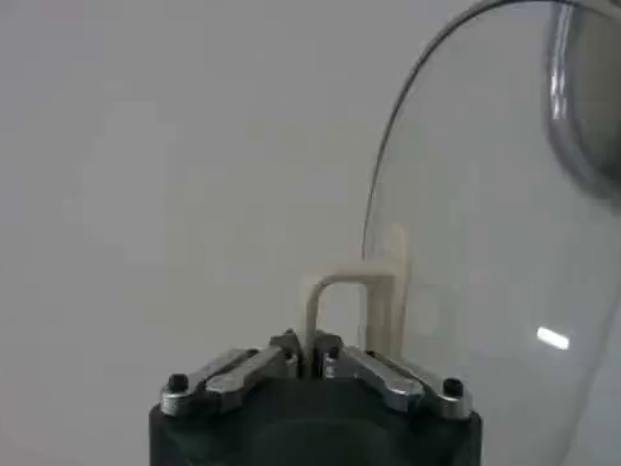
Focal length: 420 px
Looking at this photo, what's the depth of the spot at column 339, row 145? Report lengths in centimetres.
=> Depth: 47.8 centimetres.
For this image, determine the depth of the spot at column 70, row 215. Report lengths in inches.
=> Depth: 20.2 inches.
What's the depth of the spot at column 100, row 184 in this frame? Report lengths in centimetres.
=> Close to 50.2 centimetres.
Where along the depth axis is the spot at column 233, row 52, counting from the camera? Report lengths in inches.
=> It's 18.1 inches away.
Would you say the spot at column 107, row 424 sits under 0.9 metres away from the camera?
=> Yes.
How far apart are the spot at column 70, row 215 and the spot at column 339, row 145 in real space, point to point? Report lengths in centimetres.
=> Around 34.9 centimetres.
